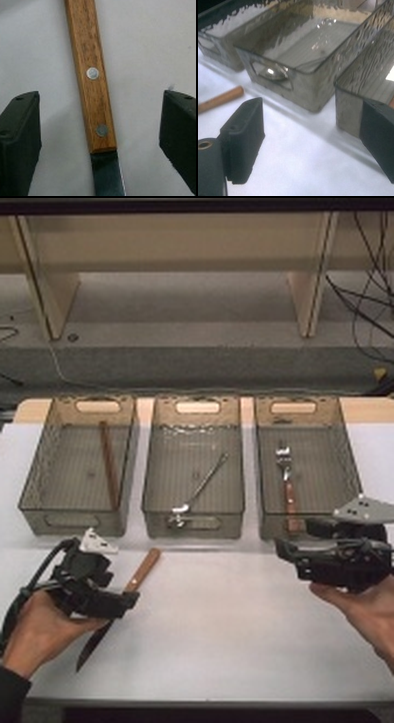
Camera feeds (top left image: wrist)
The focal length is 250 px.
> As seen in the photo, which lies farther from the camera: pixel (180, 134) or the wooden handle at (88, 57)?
The wooden handle at (88, 57)
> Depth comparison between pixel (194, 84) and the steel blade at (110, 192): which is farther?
Pixel (194, 84)
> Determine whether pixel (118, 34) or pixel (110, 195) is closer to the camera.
Pixel (110, 195)
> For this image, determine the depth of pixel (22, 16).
13.6 cm
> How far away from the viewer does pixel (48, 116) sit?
12.4 cm
